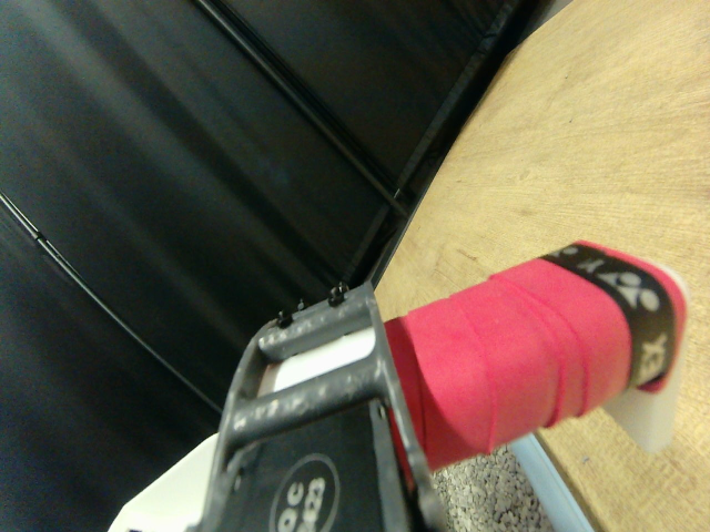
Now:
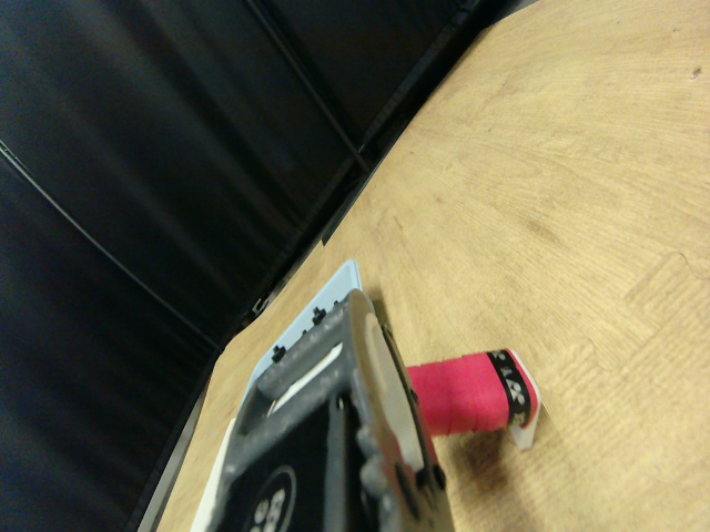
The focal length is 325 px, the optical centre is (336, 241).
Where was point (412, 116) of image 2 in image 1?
[449, 149]
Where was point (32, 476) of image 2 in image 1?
out of view
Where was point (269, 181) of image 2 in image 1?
[299, 239]
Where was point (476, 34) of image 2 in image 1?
[504, 58]
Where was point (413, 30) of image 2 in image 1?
[436, 64]
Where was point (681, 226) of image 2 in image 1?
out of view
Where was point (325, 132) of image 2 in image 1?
[356, 179]
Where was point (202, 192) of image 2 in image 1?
[228, 260]
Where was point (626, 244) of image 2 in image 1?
out of view
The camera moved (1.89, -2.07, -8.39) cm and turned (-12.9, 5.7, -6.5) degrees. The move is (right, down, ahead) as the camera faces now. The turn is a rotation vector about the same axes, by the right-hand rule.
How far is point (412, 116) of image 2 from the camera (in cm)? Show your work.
Same point in image 1: (449, 149)
Lens distortion: small
Without the rotation = (449, 149) rotated by (12.9, -5.7, 6.5) degrees = (437, 81)
Parallax in y = 81 - 116 = -35 px
Pixels from centre = 81 - 241 = -160 px
Depth = (focal length * move down - pixels from centre * move ahead) / parallax = (325 * (-2.07) - (-160) * (-8.39)) / (-35) = (-672.75 - 1342.4) / (-35) = -2015.15 / (-35) = 57.6 cm
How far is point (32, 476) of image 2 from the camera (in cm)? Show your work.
Same point in image 1: out of view, so can't triangulate
Depth ≈ 51.1 cm
